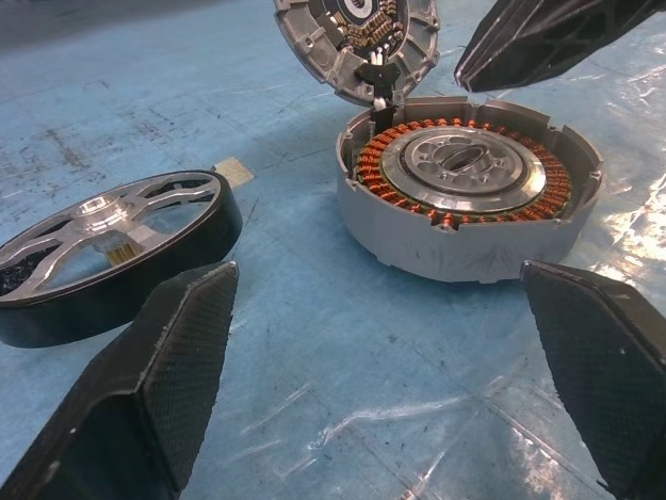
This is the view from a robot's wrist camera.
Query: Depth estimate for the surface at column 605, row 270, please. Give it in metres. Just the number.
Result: 0.150
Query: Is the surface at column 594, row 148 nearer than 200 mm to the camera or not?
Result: yes
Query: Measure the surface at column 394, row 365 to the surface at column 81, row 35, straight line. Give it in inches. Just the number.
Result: 16.0
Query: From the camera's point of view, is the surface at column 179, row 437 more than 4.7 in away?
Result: no
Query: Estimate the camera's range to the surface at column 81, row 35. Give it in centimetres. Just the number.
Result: 36.8
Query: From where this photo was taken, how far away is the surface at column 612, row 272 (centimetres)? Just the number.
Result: 14.9
